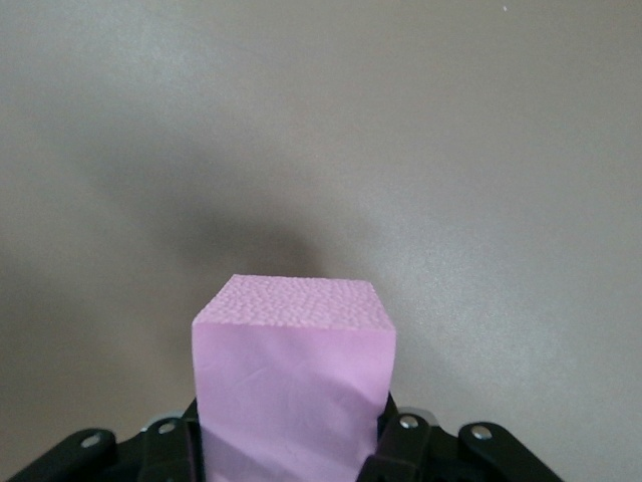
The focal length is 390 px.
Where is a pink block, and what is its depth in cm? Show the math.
Location: (293, 353)
Opposite edges: (196, 378), (390, 378)
Apparent size = 390 − 196 = 194 px
Actual size ≈ 5.7 cm
Depth = focal length × actual size / apparent size = 390 × 5.7 / 194 = 11.5 cm
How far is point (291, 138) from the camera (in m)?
0.24
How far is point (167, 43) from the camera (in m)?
0.25
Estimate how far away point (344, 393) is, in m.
0.11
